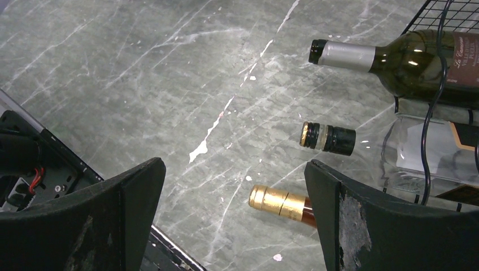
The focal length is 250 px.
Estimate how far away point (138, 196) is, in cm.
11.4
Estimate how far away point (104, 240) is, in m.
0.087
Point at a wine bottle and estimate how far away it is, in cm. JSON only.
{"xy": [273, 200], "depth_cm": 27.5}
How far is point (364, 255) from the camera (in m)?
0.078
